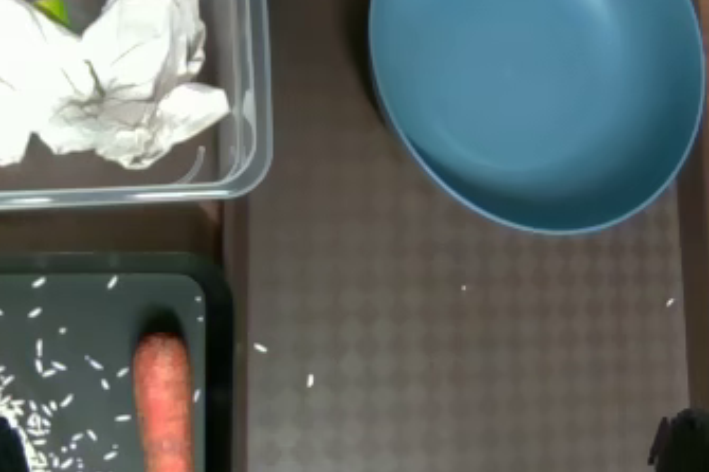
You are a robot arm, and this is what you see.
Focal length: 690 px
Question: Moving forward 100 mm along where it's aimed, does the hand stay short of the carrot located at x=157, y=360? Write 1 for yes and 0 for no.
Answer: 1

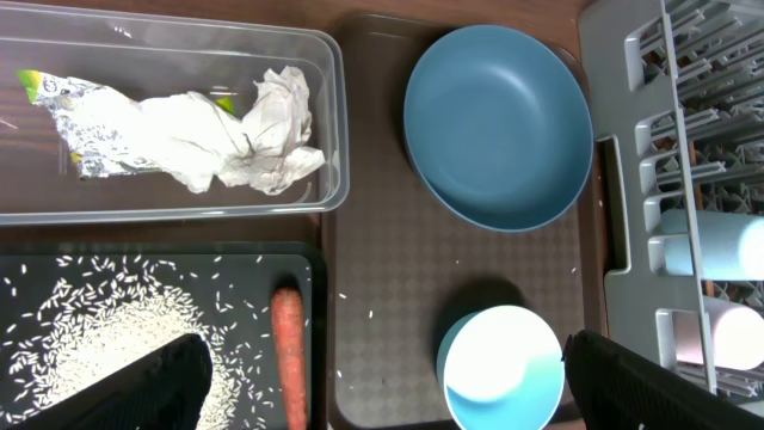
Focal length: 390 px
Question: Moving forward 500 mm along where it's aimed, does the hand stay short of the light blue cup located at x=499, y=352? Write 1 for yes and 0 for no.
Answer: 0

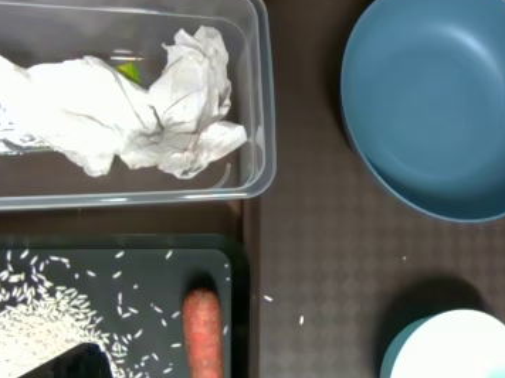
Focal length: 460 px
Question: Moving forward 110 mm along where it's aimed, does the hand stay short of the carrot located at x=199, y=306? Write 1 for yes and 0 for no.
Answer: 1

